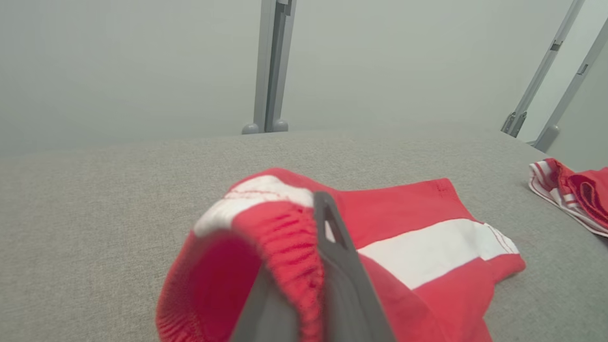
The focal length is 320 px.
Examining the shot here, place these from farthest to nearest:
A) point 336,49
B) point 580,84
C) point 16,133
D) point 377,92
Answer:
1. point 580,84
2. point 377,92
3. point 336,49
4. point 16,133

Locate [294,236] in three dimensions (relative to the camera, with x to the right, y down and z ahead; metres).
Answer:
(-0.002, 0.016, 0.078)

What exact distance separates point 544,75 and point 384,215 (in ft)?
3.961

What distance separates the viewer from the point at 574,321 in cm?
22.5

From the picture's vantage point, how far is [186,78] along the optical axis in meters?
0.609

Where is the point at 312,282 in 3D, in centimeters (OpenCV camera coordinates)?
(0.2, 2.5, 7.1)

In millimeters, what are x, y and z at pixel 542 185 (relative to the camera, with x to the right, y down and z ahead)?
(296, 19, 380)

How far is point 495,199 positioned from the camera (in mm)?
345

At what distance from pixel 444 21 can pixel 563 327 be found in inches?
30.82

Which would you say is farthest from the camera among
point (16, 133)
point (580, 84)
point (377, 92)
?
point (580, 84)

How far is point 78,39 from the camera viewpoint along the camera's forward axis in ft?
1.652

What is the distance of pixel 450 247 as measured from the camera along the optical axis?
233 millimetres

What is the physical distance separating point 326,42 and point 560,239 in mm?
568

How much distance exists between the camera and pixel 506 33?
91.9 centimetres

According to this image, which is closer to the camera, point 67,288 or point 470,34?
point 67,288

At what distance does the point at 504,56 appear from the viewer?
0.975 m

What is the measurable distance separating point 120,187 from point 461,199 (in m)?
0.332

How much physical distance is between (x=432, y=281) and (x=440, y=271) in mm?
13

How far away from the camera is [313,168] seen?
34.7 cm

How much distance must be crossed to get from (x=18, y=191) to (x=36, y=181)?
0.016 meters

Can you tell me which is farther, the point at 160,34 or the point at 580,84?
the point at 580,84

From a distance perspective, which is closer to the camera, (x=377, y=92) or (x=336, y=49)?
(x=336, y=49)

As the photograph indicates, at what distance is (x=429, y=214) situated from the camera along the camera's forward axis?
273 millimetres
